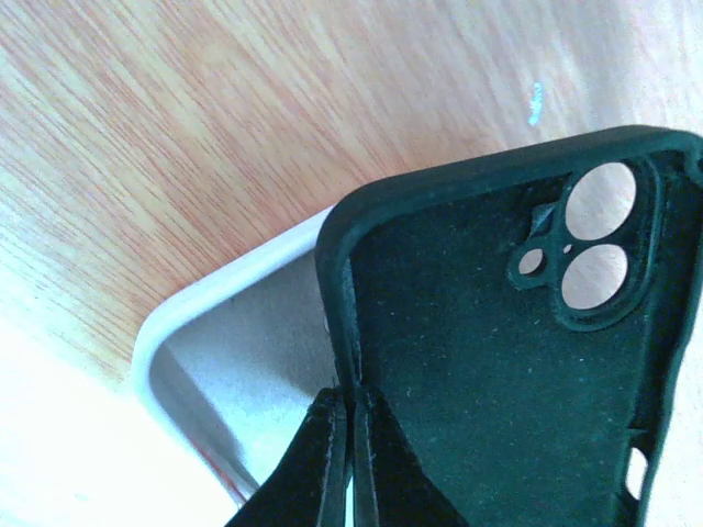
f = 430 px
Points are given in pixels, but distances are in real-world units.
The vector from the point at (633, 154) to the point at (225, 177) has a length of 87 millimeters.
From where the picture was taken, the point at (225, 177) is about 84 millimeters away.
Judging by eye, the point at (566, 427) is 119 millimeters from the camera.
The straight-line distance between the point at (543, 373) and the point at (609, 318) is 23 millimeters.
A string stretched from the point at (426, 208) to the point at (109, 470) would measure 89 millimeters.
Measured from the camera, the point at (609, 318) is 111 millimeters away.
